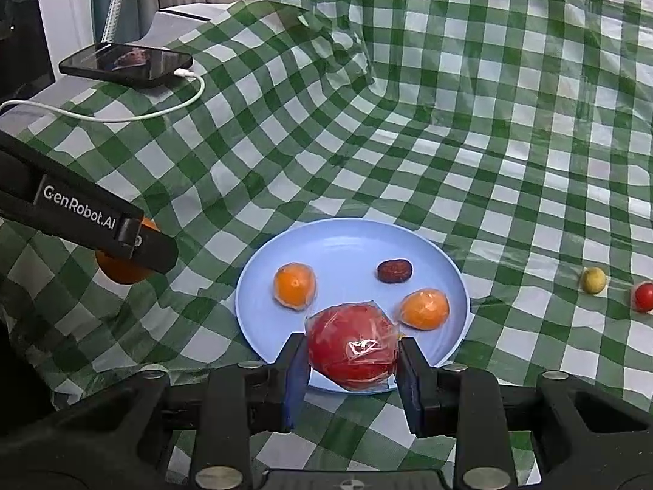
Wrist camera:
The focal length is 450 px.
Q1. Nudge the orange fruit seen at column 295, row 284 a little leftward in the picture: are the dark red date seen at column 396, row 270 and the orange fruit seen at column 295, row 284 then further apart or closer together? Return JSON.
A1. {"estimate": "further apart"}

Q2. If the red fruit seen at column 646, row 298 tows the orange fruit seen at column 295, row 284 behind it, which way is the pair heading in the image, right or left? Return JSON.
A2. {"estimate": "right"}

Q3. A guess about which side of the red fruit seen at column 646, row 298 the dark red date is on turned out correct. Which side was guessed, left or right? Return JSON.
A3. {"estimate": "left"}

